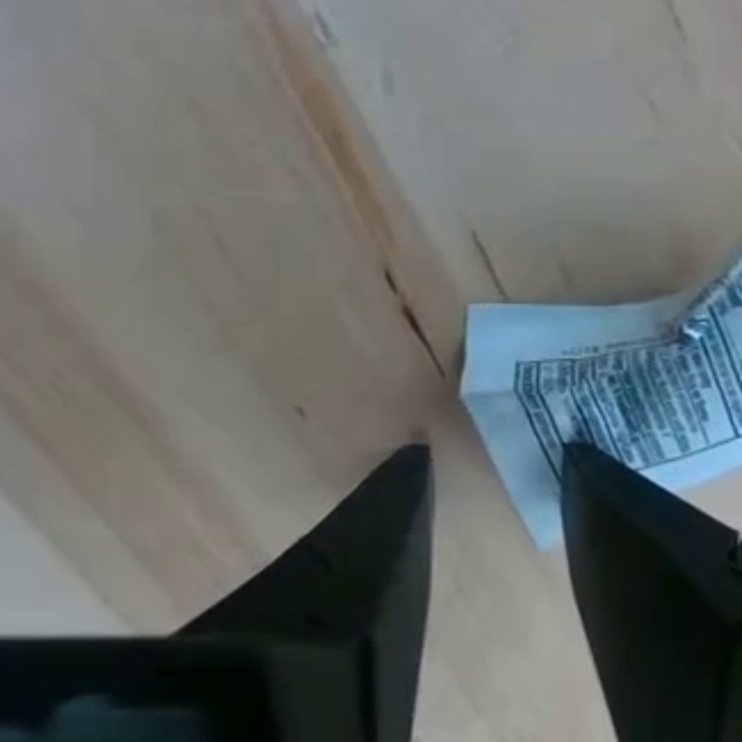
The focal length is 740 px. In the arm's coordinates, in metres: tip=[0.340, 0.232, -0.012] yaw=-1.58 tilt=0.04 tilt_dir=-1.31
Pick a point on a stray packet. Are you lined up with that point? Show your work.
Stray packet: at (663, 384)
Where the gripper would land: (512, 481)
Gap right in the picture ≈ 0.018 m
Gap up in the picture ≈ 0.019 m
Picture right, in the arm's axes = (cos(yaw), sin(yaw)) = (cos(-1.58), sin(-1.58)) = (-0.009, -1.000)
Picture up, in the arm's axes = (-sin(yaw), cos(yaw)) = (1.000, -0.009)
Move = gap right × picture right + gap up × picture up = 0.018 × (-0.009, -1.000) + 0.019 × (1.000, -0.009) = (0.019, -0.018) m
New position = tip + move = (0.340, 0.232) + (0.019, -0.018) = (0.359, 0.214) m
Length of the move = √(0.019² + (-0.018)²) = 0.026 m
Lined up (within 0.02 m)? 0.026 ≥ 0.02, so no
